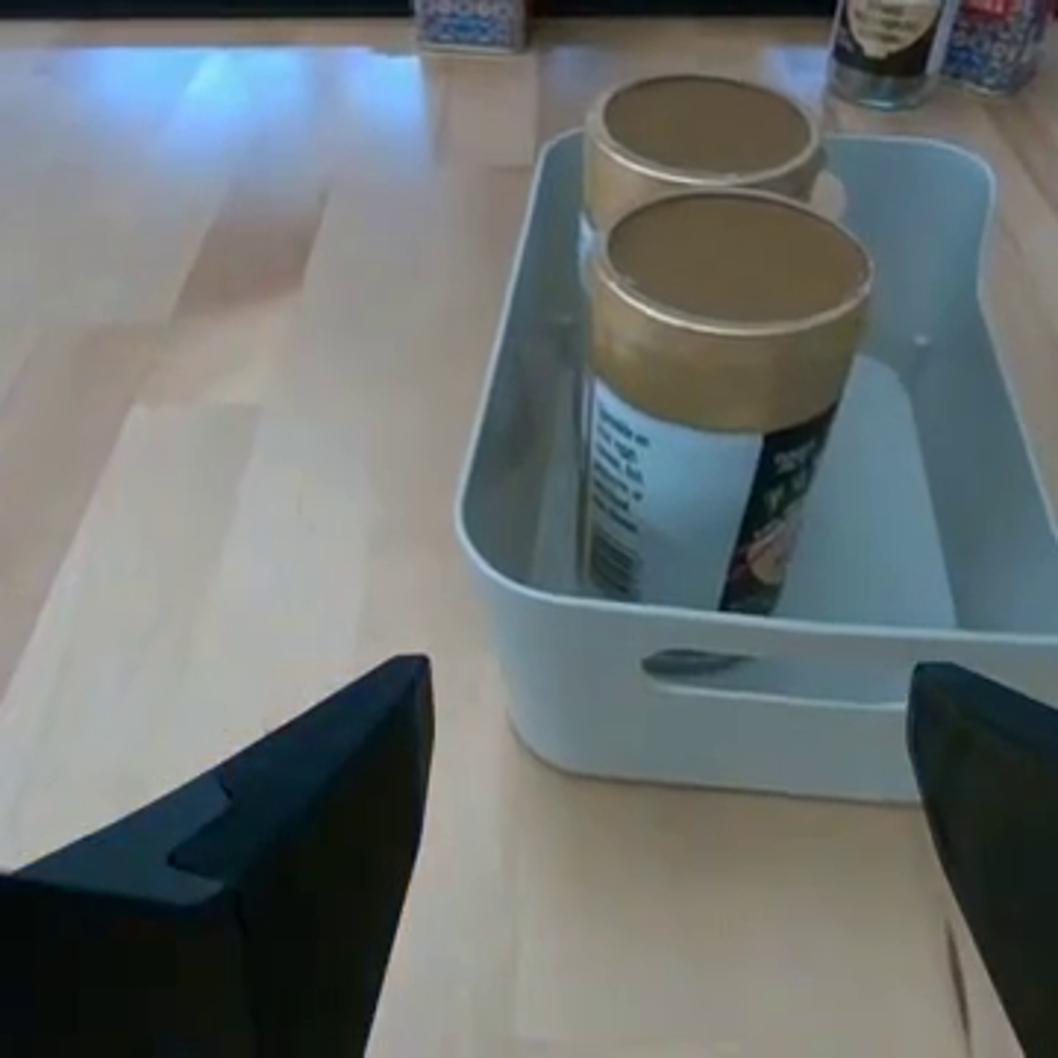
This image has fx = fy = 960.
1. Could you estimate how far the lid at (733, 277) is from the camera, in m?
0.191 metres.
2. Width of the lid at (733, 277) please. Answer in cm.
5.3 centimetres.
